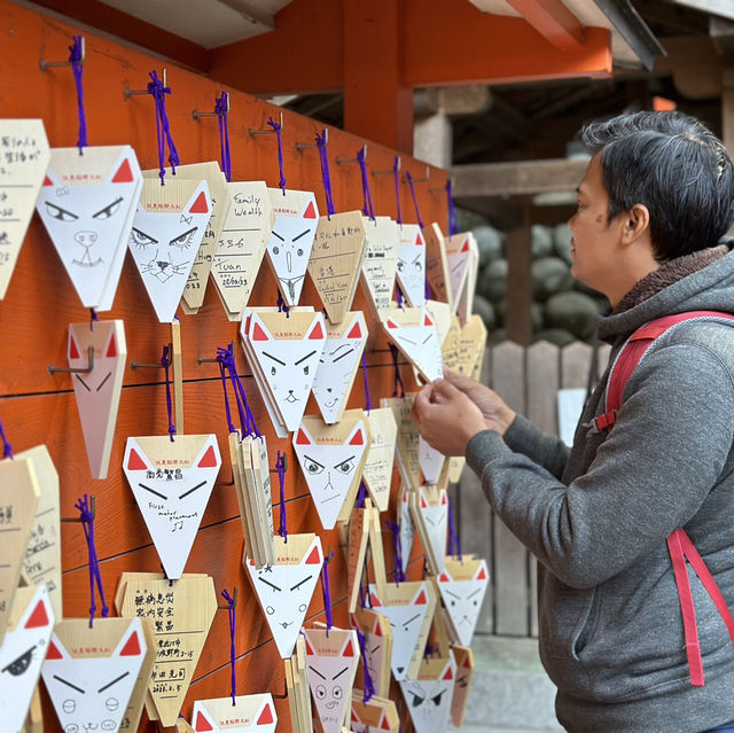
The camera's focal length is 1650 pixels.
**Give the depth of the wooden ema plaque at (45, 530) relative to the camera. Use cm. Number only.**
142

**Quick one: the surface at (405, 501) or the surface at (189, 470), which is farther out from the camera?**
surface at (405, 501)

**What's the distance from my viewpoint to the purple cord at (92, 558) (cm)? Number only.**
151

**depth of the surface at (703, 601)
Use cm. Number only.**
163

